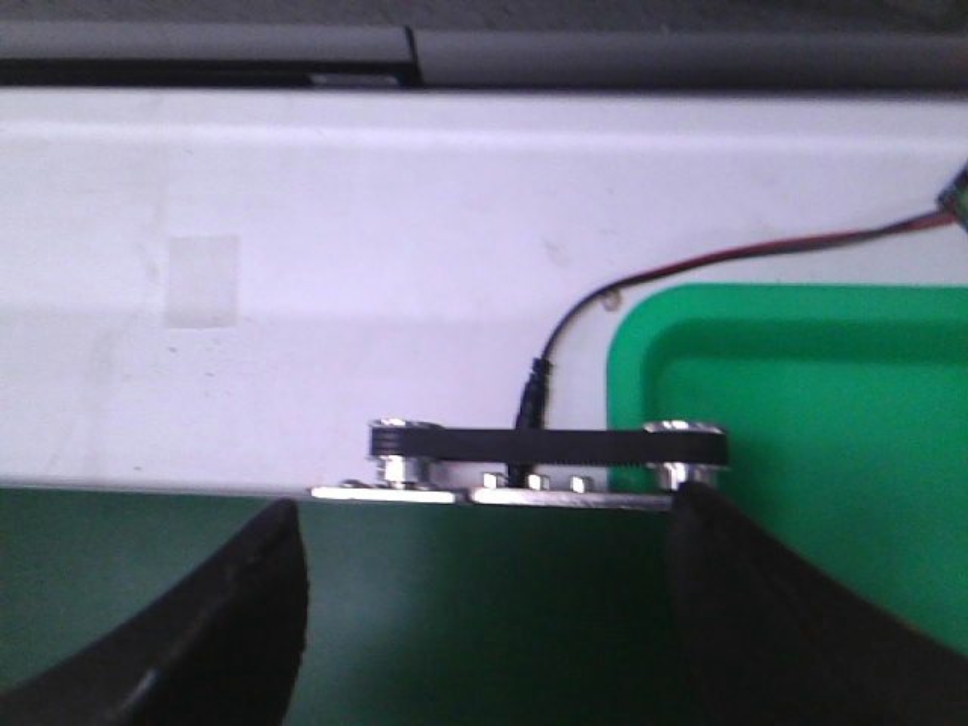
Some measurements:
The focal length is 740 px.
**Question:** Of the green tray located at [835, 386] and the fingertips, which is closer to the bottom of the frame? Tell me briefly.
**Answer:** The fingertips are nearer the bottom of the frame than the green tray located at [835, 386].

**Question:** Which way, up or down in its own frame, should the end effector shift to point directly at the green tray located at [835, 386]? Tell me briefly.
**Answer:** It's down in the gripper's frame.

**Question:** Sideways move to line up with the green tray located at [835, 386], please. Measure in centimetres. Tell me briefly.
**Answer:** Approximately 13.5 cm to the right.

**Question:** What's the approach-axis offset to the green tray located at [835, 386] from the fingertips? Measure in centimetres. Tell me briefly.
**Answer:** Around 17.3 cm to go.

